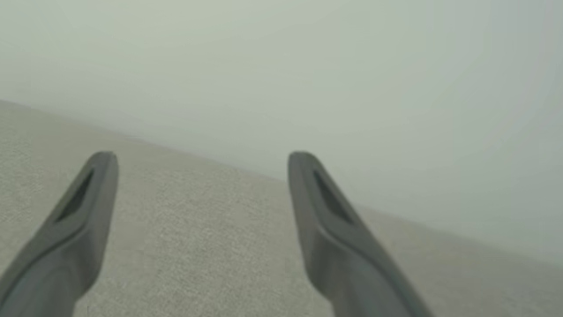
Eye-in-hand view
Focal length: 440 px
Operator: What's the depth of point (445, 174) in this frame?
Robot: approx. 59.0 cm
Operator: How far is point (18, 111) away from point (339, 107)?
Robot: approx. 43.5 cm
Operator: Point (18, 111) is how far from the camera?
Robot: approx. 53.5 cm
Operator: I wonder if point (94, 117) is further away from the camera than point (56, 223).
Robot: yes
